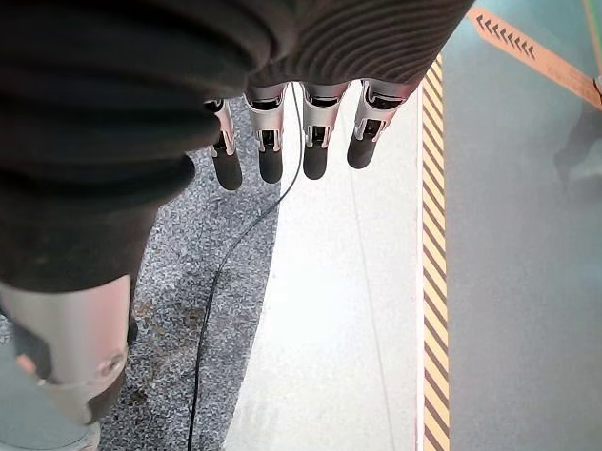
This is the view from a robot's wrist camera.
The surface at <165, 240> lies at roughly 22 inches from the camera.
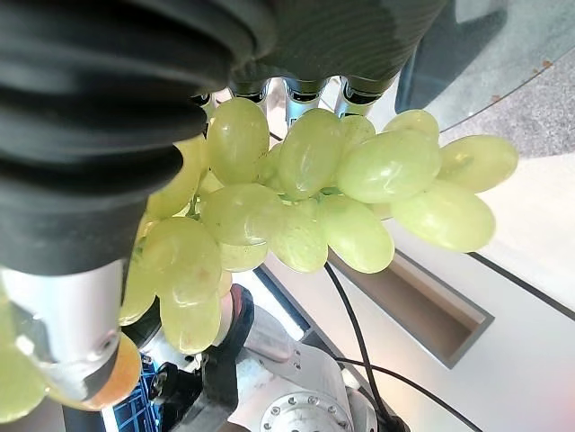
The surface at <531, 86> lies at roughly 29 inches from the camera.
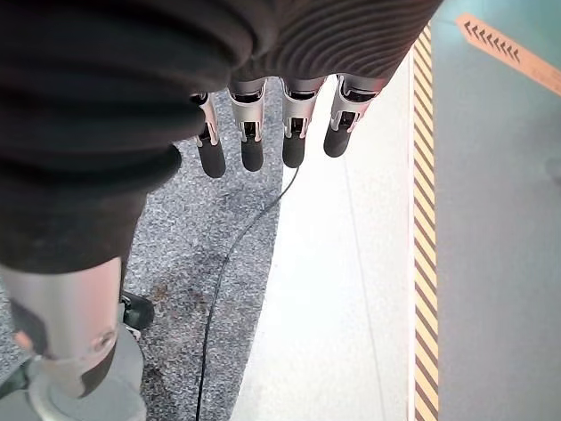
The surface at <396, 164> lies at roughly 35 inches from the camera.
